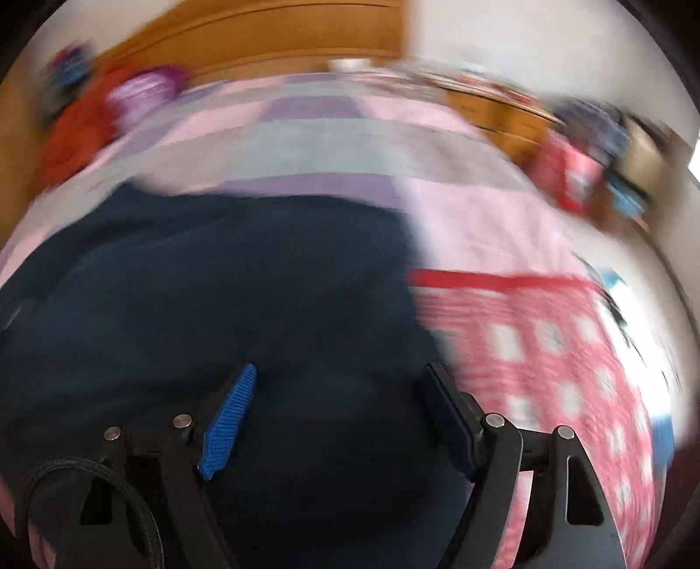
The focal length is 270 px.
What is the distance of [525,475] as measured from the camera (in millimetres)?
156

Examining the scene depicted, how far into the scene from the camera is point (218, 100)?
0.82 m

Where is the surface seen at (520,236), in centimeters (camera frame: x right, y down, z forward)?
(27.2, -9.0, 35.1)

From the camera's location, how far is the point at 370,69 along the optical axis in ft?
3.64

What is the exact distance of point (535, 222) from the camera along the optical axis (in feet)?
1.24

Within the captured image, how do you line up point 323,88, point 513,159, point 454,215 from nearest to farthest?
point 454,215 → point 323,88 → point 513,159

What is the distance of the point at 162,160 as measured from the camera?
0.49 m

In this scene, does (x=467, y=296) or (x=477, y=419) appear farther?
(x=467, y=296)

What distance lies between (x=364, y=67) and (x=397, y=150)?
119.1 cm

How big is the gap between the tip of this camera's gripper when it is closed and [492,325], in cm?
19.2

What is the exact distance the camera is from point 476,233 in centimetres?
34.2

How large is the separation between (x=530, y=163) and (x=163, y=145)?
208.9 cm

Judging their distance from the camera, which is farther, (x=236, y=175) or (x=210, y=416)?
(x=236, y=175)

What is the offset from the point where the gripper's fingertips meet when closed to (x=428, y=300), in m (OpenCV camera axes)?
(0.083, -0.030, 0.134)

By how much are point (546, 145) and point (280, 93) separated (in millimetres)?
1685

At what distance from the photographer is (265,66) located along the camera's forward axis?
1083mm

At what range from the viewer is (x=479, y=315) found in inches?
10.06

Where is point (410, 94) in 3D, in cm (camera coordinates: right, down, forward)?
(25.9, -78.7, 83.8)

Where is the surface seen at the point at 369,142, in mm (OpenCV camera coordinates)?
(50, -314, 498)

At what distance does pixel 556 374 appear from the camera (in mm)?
215

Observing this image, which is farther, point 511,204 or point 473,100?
point 473,100

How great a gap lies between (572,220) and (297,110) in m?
1.75

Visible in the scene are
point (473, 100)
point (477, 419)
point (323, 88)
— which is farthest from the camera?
point (473, 100)

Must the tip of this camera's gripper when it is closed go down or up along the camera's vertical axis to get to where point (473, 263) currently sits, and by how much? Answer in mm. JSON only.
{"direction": "up", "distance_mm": 74}

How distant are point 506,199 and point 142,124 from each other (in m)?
1.41

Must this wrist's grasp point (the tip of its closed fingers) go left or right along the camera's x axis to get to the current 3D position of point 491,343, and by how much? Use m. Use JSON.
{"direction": "right", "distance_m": 0.142}

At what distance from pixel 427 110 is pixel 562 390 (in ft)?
2.81
